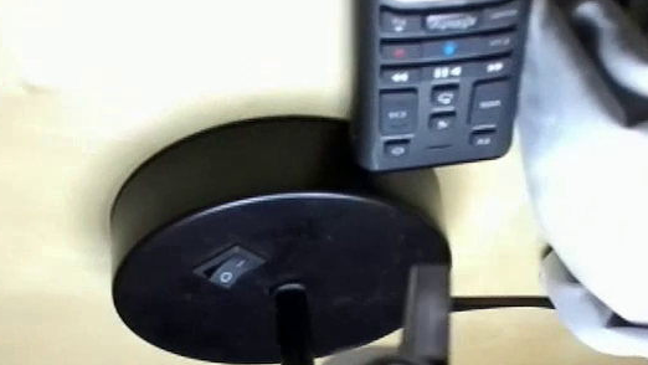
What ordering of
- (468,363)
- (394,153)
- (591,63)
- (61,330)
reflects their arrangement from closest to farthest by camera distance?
(591,63), (394,153), (61,330), (468,363)

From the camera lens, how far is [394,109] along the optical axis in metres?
0.256

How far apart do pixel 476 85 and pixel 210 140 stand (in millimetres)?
87

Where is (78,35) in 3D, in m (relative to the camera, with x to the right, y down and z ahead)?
(-0.065, -0.039, 0.257)

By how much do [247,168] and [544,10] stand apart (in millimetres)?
101

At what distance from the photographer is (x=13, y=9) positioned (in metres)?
0.248

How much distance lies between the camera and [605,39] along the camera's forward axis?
0.228m

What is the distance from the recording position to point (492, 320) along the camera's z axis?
427 mm

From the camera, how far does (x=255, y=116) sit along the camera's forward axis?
28.9 centimetres

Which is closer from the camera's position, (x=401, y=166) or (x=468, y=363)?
(x=401, y=166)

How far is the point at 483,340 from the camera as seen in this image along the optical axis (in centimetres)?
44.5

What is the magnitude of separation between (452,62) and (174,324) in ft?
0.482

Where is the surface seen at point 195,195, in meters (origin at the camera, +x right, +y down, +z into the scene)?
(-0.038, 0.004, 0.282)

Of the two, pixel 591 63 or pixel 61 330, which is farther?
pixel 61 330

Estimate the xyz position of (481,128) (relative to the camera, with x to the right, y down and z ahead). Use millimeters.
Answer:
(47, -16, 269)

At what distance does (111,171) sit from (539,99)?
0.458 ft

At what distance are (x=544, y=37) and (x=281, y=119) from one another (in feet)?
0.293

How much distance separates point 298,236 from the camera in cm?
29.4

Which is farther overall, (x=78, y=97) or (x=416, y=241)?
(x=416, y=241)

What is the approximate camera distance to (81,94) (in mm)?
275

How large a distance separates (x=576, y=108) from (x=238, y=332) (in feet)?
0.521

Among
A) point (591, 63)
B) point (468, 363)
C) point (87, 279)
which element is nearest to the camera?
point (591, 63)

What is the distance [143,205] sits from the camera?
29.4 cm
